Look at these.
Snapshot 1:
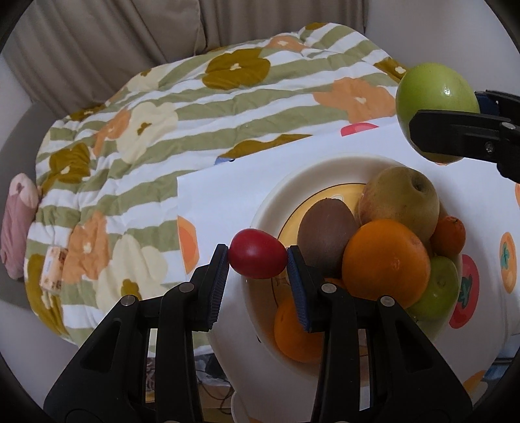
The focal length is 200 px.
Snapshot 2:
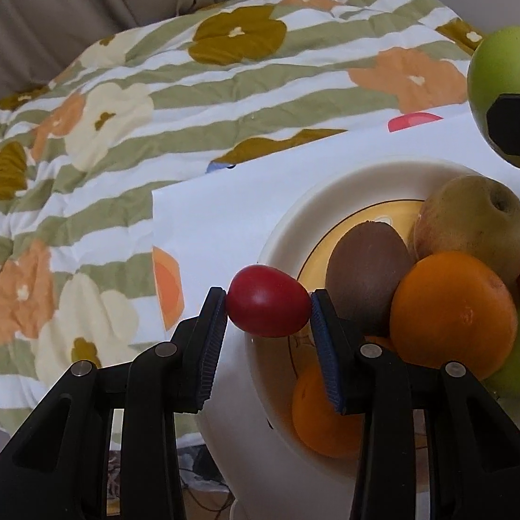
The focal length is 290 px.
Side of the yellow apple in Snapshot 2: right.
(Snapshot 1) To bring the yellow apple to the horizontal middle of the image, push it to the left.
